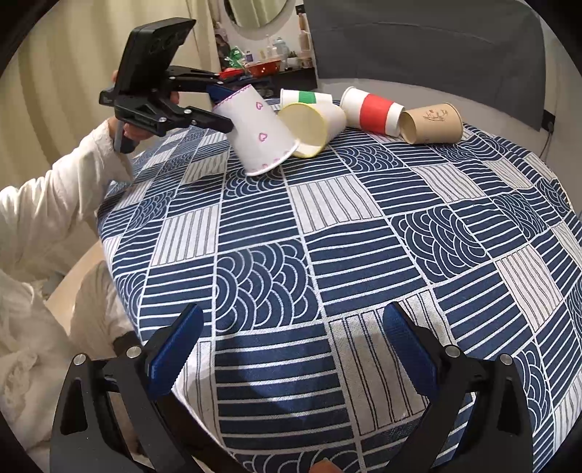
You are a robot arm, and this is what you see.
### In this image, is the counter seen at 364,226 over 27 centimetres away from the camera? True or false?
false

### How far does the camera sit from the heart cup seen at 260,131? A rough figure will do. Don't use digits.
twenty-two centimetres

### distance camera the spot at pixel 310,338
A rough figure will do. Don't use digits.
twelve centimetres

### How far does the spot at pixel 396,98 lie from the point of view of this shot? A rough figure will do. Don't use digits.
seventy-nine centimetres

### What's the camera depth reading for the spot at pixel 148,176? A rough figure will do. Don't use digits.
thirty-five centimetres

